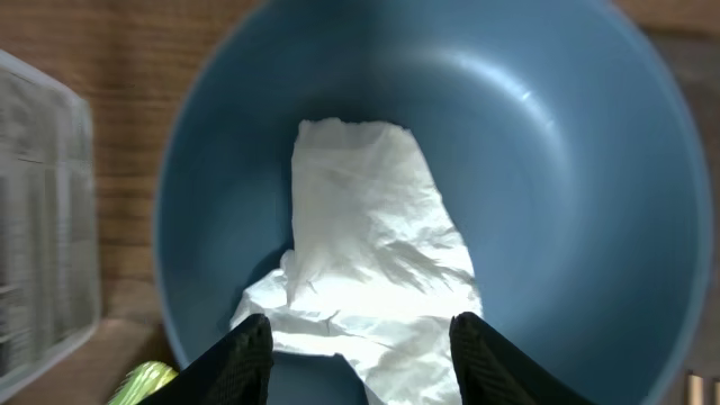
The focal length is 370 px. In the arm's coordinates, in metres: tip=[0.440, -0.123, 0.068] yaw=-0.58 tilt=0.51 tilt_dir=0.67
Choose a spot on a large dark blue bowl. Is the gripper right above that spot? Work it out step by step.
Large dark blue bowl: pixel (529, 89)
Where the gripper would land: (339, 294)
Gap right in the picture ≈ 0.085 m
Gap up in the picture ≈ 0.088 m
Picture right, in the arm's axes = (cos(yaw), sin(yaw)) = (cos(-0.58), sin(-0.58)) = (0.836, -0.548)
Picture up, in the arm's axes = (-sin(yaw), cos(yaw)) = (0.548, 0.836)
Move = gap right · picture right + gap up · picture up = 0.085 · (0.836, -0.548) + 0.088 · (0.548, 0.836) = (0.119, 0.027) m
New position = tip + move = (0.440, -0.123) + (0.119, 0.027) = (0.559, -0.096) m
Distance to move = √(0.119² + 0.027²) = 0.122 m
Lined up (within 0.02 m)? 0.122 ≥ 0.02, so no
